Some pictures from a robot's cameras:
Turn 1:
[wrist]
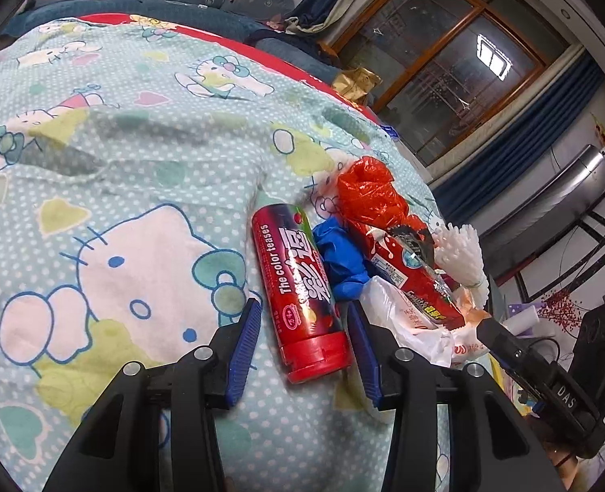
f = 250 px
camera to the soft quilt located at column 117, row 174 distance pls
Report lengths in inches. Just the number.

4

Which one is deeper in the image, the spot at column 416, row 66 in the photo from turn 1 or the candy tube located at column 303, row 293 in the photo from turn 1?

spot at column 416, row 66 in the photo from turn 1

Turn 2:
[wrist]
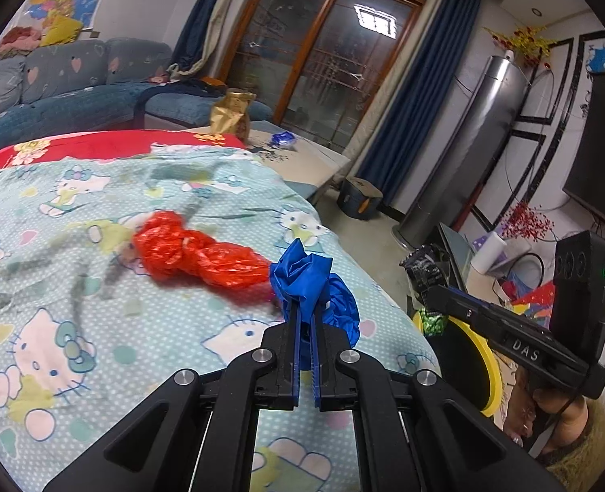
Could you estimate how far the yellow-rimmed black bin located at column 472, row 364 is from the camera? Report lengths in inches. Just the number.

16

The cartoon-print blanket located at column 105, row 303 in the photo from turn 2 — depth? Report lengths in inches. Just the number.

7

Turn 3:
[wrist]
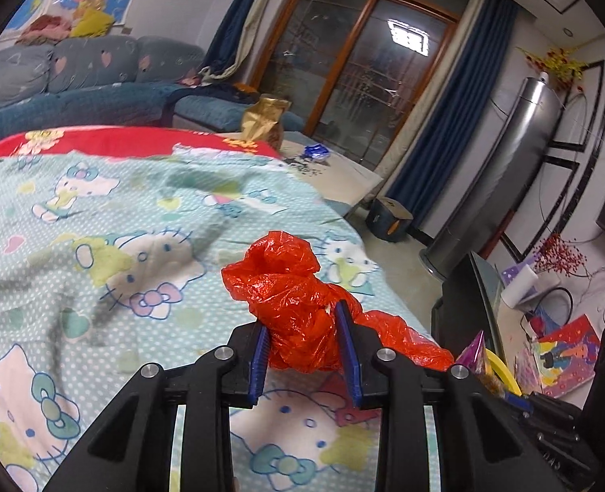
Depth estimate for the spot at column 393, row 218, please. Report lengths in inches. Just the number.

66

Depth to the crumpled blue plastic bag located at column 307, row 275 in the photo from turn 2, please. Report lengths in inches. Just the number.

5

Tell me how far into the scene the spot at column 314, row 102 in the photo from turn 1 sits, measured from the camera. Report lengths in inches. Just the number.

11

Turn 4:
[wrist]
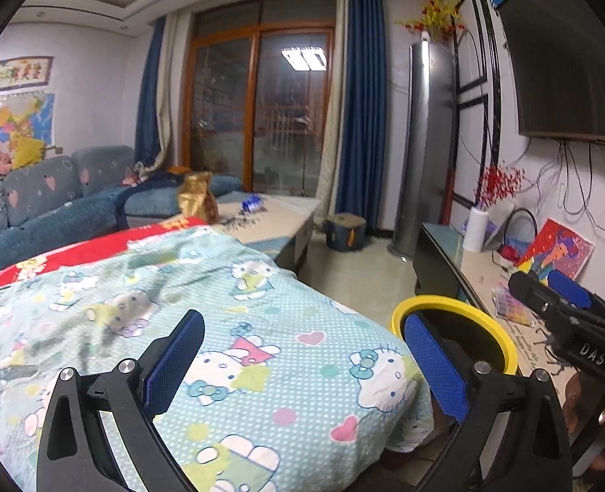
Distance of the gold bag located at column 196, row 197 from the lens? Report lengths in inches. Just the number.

41

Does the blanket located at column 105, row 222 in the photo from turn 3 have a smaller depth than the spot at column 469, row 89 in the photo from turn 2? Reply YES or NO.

YES

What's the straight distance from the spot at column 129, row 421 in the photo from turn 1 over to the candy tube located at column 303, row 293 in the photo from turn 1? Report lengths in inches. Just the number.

3

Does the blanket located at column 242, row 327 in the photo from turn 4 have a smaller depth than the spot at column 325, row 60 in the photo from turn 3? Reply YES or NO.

YES

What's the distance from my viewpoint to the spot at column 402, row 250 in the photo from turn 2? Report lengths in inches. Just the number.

71

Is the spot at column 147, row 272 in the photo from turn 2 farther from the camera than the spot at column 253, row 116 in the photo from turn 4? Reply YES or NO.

NO

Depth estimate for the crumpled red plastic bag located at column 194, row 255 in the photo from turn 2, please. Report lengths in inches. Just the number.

9

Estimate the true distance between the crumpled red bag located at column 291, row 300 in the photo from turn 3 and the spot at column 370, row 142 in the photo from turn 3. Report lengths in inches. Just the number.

94

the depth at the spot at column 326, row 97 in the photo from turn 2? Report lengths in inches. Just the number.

83

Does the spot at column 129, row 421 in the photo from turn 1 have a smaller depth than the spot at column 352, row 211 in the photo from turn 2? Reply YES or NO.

YES

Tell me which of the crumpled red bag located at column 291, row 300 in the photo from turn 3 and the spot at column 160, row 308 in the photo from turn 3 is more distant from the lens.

spot at column 160, row 308 in the photo from turn 3

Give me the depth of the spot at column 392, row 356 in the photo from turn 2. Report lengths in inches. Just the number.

10

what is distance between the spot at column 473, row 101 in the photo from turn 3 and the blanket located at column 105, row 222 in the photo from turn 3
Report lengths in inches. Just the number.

86

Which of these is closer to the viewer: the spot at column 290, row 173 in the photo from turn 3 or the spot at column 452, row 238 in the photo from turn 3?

spot at column 290, row 173 in the photo from turn 3

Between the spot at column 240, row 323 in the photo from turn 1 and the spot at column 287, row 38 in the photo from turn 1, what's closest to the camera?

spot at column 240, row 323 in the photo from turn 1

